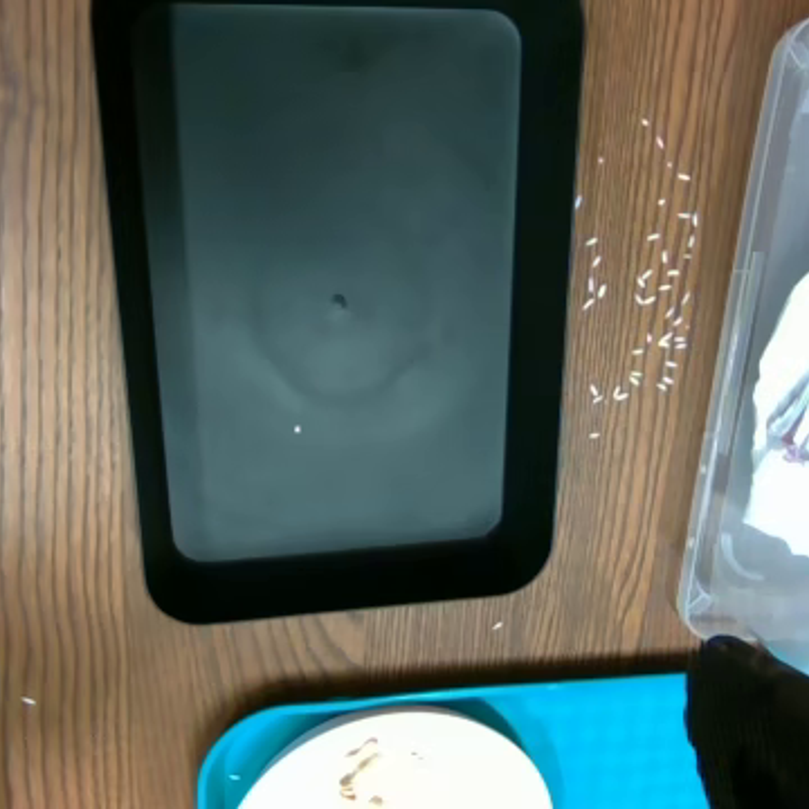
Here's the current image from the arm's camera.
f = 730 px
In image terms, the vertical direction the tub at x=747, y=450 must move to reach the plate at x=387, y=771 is down.
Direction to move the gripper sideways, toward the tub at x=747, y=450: right.
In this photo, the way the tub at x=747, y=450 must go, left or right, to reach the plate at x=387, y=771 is left.
